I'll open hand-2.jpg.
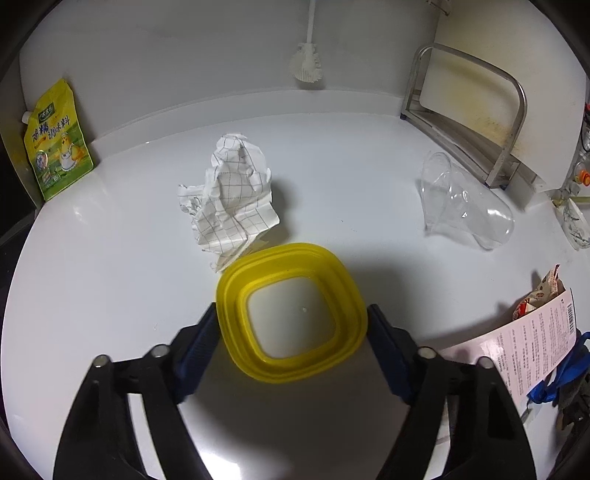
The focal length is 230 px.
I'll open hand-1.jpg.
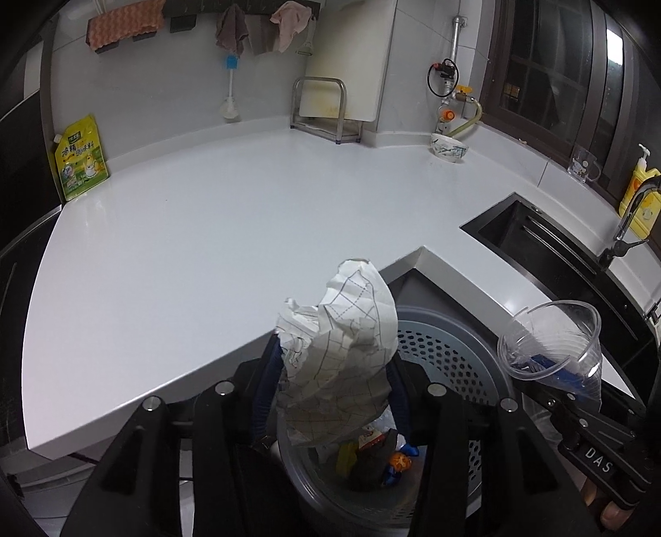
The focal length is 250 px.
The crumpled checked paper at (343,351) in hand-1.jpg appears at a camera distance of 3.3 inches.
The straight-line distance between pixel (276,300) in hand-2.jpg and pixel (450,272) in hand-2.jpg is 5.3 inches.
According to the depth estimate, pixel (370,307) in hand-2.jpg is 4.3 inches from the camera.
